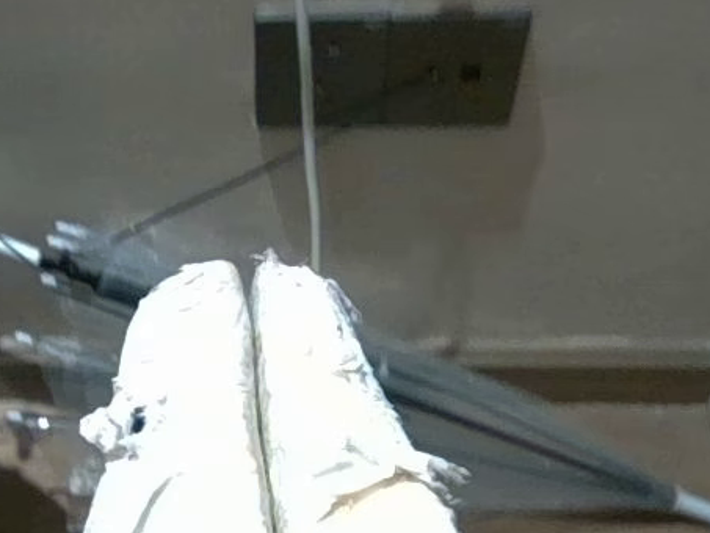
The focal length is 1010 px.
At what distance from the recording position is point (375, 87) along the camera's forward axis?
699 mm

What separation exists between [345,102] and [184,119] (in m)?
0.113

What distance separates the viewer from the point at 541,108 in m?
0.725

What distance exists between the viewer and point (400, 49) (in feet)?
2.221

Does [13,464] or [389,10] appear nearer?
[389,10]

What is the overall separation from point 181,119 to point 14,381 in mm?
352

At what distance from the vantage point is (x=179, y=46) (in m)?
0.667

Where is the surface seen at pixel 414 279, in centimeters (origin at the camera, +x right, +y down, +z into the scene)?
(4.4, 1.4, 85.2)

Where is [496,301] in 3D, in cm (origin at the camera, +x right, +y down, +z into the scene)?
(11.2, 3.3, 87.7)

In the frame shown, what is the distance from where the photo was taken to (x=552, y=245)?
82.6 cm

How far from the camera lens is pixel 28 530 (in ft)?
2.726

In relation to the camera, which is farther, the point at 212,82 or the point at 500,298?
the point at 500,298

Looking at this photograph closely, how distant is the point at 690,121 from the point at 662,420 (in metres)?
0.316

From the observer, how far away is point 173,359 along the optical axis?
0.316 ft

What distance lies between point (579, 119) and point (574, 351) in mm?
258

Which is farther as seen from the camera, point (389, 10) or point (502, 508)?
point (502, 508)

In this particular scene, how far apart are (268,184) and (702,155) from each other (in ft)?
0.991

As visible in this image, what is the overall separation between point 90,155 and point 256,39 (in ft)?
0.520

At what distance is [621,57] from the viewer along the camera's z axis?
699 millimetres

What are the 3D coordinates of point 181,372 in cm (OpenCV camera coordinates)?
(-1.7, 1.0, 9.4)

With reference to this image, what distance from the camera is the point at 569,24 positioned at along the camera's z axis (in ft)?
2.226
